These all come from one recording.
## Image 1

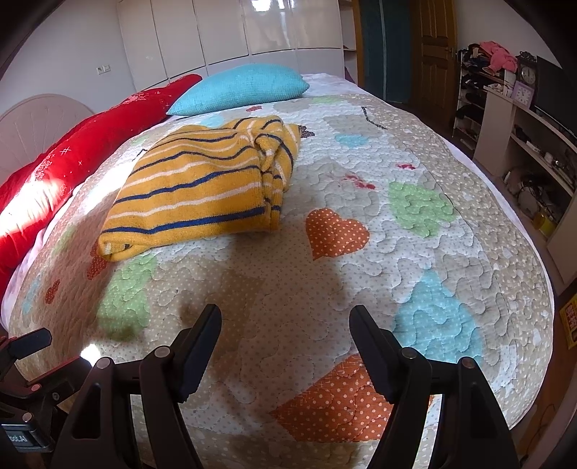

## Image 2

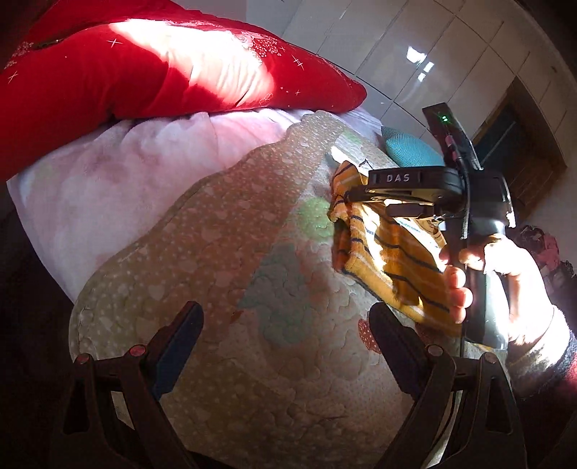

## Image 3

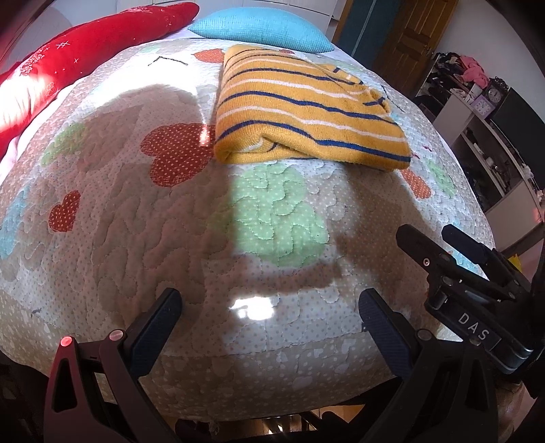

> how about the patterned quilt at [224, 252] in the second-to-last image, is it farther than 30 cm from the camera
no
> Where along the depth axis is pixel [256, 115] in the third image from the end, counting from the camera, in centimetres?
It's 45.2 cm away.
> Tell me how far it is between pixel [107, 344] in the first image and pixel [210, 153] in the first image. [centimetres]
Approximately 21.4 cm.
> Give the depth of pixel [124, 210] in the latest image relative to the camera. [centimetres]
13.3 cm.
